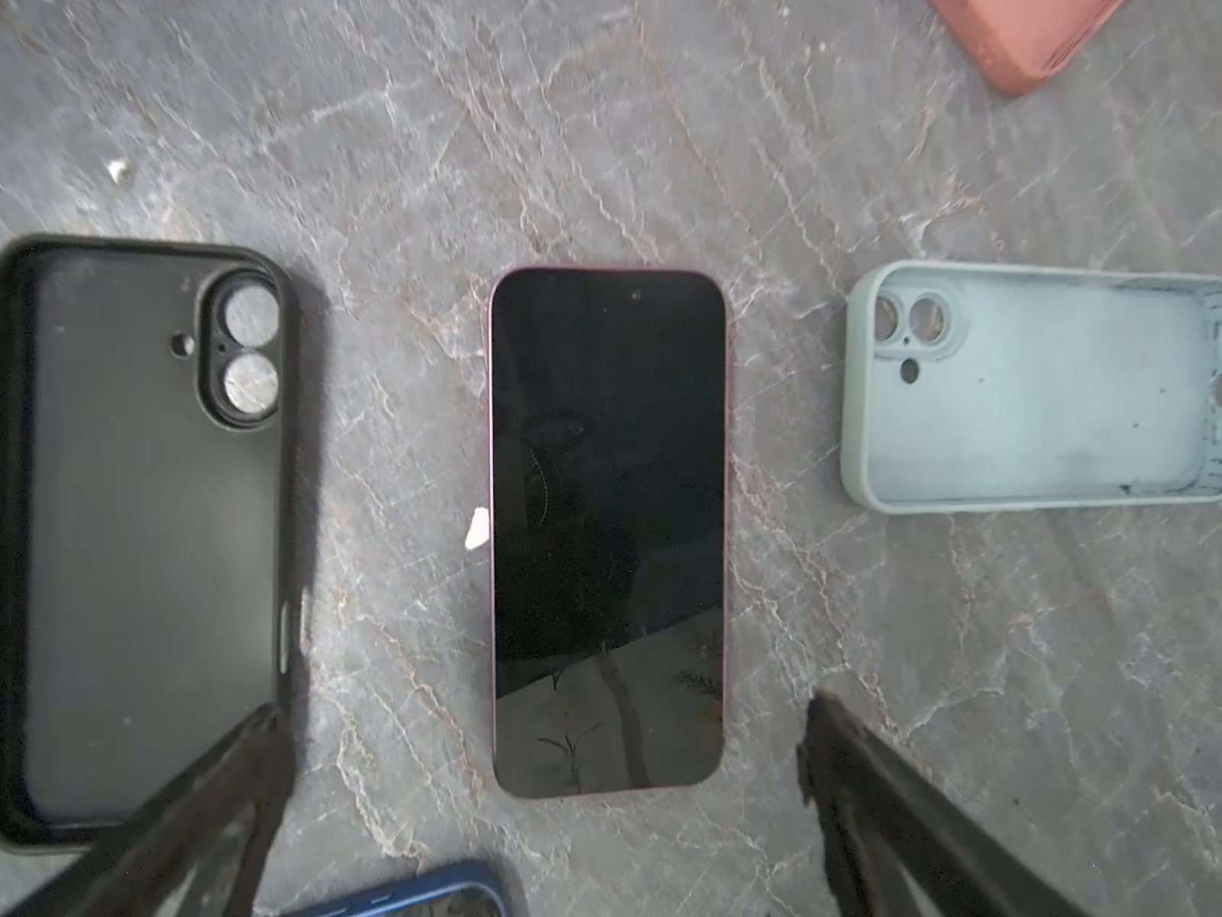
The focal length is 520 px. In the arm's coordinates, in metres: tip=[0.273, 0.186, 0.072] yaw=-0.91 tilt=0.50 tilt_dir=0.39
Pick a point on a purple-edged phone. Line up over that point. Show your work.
Purple-edged phone: at (472, 880)
Where the gripper would land: (508, 623)
Error right in the image ≈ -0.011 m
Error up in the image ≈ -0.069 m
Image right, in the arm's axes = (cos(yaw), sin(yaw)) = (cos(-0.91), sin(-0.91)) = (0.614, -0.790)
Image up, in the arm's axes = (-sin(yaw), cos(yaw)) = (0.790, 0.614)
Move = error right · image right + error up · image up = -0.011 · (0.614, -0.790) + (-0.069) · (0.790, 0.614) = (-0.061, -0.034) m
Goal = tip + move = (0.273, 0.186) + (-0.061, -0.034) = (0.212, 0.152) m
Distance to move = √((-0.061)² + (-0.034)²) = 0.070 m
Lined up already (within 0.02 m)? 0.070 ≥ 0.02, so no
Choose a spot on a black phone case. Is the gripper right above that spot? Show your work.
Black phone case: at (136, 501)
Where the gripper would land: (508, 623)
Error right in the image ≈ -0.102 m
Error up in the image ≈ 0.035 m
Image right, in the arm's axes = (cos(yaw), sin(yaw)) = (cos(-0.91), sin(-0.91)) = (0.614, -0.790)
Image up, in the arm's axes = (-sin(yaw), cos(yaw)) = (0.790, 0.614)
Move = error right · image right + error up · image up = -0.102 · (0.614, -0.790) + 0.035 · (0.790, 0.614) = (-0.035, 0.102) m
Goal = tip + move = (0.273, 0.186) + (-0.035, 0.102) = (0.238, 0.288) m
Distance to move = √((-0.035)² + 0.102²) = 0.108 m
Lined up (within 0.02 m)? 0.108 ≥ 0.02, so no
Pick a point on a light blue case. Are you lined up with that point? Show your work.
Light blue case: at (1042, 387)
Where the gripper would land: (508, 623)
Error right in the image ≈ 0.185 m
Error up in the image ≈ 0.069 m
Image right, in the arm's axes = (cos(yaw), sin(yaw)) = (cos(-0.91), sin(-0.91)) = (0.614, -0.790)
Image up, in the arm's axes = (-sin(yaw), cos(yaw)) = (0.790, 0.614)
Move = error right · image right + error up · image up = 0.185 · (0.614, -0.790) + 0.069 · (0.790, 0.614) = (0.168, -0.104) m
Goal = tip + move = (0.273, 0.186) + (0.168, -0.104) = (0.441, 0.082) m
Distance to move = √(0.168² + (-0.104)²) = 0.198 m
Lined up (within 0.02 m)? 0.198 ≥ 0.02, so no
